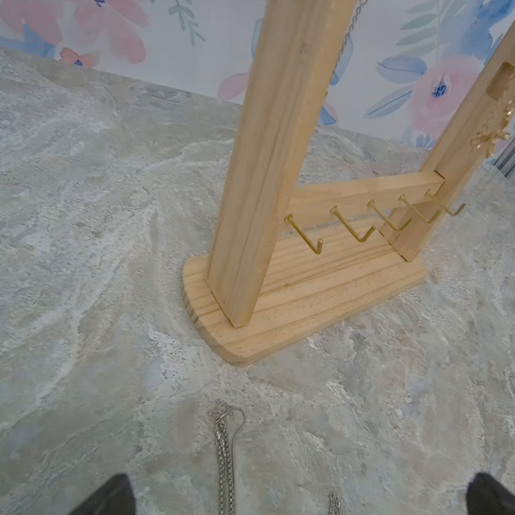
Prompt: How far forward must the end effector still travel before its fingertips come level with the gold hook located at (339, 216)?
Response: about 0.177 meters

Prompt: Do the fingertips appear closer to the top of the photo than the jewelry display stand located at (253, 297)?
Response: no

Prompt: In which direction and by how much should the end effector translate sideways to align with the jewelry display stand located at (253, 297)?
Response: 0.032 meters to the left

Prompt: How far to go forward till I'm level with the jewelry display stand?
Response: about 0.135 meters

